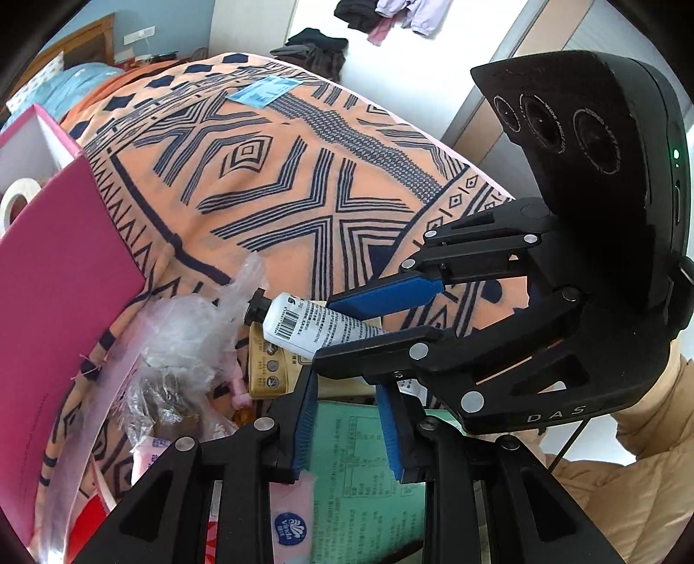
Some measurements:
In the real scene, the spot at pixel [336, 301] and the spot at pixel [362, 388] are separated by five centimetres, point to point.
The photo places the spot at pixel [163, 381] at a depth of nine centimetres.
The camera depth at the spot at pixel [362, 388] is thirteen centimetres.
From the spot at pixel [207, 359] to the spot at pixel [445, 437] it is ten centimetres.
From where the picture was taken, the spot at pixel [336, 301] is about thirteen centimetres away.
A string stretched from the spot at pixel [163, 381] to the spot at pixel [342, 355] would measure eight centimetres.
